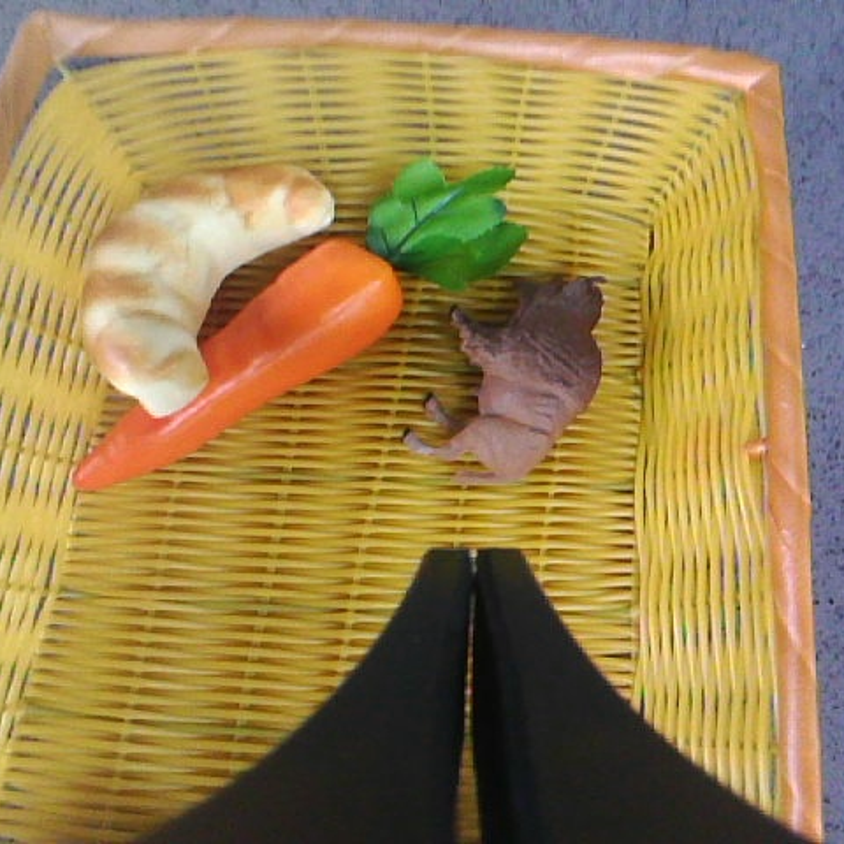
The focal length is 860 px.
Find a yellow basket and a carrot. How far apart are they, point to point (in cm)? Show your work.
Yellow basket: at (123, 640), depth ≈ 31.9 cm
Carrot: at (334, 299), depth ≈ 31.8 cm
Offset in the image plane ≈ 14.7 cm
Depth offset = 31.9 - 31.8 = 0.1 cm
Straight-line distance = √(offset in the image plane² + depth offset²) = √(14.7² + 0.1²) = 14.7 cm
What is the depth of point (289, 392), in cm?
34.8
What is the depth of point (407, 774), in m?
0.06
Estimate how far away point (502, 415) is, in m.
0.32
